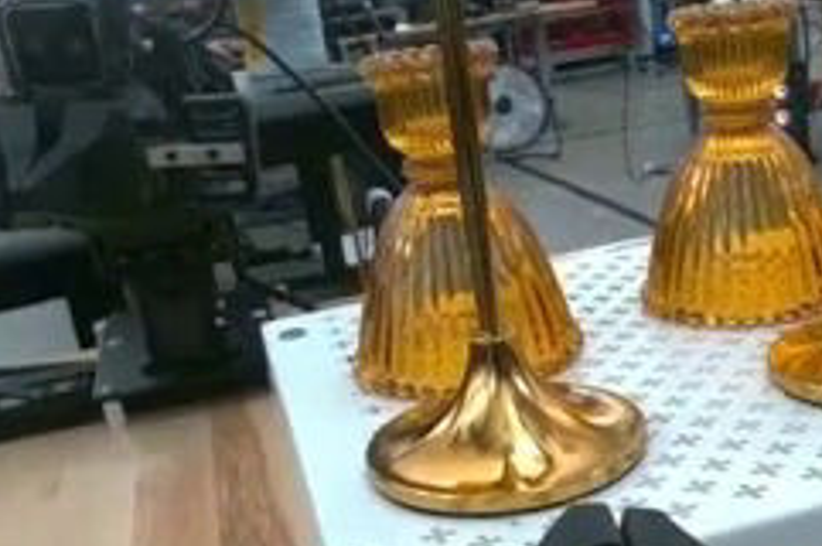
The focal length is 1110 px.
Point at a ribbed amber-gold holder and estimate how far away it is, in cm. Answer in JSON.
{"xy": [752, 267], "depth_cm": 33.5}
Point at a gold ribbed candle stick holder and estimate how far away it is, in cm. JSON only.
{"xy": [417, 308], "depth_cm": 31.3}
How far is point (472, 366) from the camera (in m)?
0.26
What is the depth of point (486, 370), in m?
0.26
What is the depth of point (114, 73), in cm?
55.5
